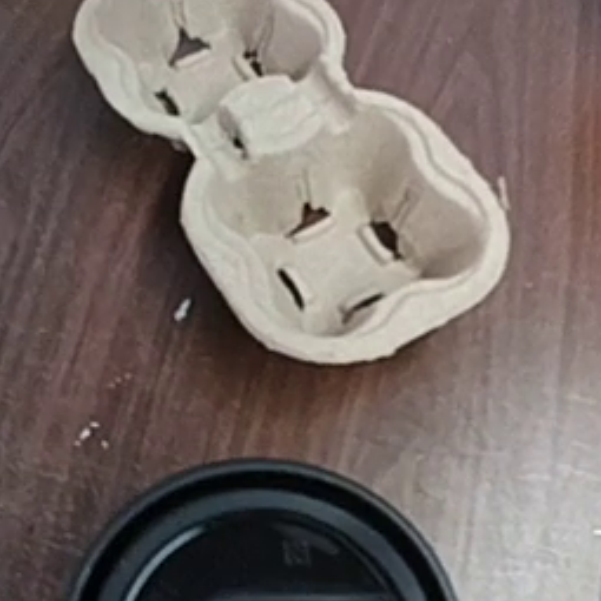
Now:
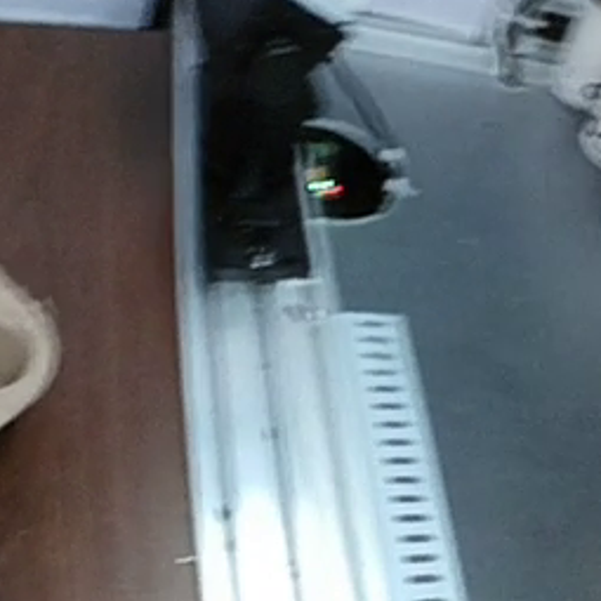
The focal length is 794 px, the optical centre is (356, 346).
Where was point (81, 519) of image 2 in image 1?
[489, 456]
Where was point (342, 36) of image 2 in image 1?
out of view
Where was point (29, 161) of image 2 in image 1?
[470, 7]
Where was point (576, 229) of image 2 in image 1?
out of view
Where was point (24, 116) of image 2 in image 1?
out of view
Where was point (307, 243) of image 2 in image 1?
out of view
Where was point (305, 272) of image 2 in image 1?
out of view
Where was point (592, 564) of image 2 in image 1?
out of view
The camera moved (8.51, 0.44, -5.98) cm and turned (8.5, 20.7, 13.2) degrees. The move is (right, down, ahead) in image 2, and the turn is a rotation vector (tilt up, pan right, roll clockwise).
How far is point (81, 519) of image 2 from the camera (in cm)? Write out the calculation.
In image 1: (489, 456)
Lens distortion: too large to triangulate
Depth by eye ~ 34.7 cm
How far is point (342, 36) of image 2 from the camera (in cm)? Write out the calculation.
In image 1: out of view, so can't triangulate
Depth by eye ~ 40.3 cm
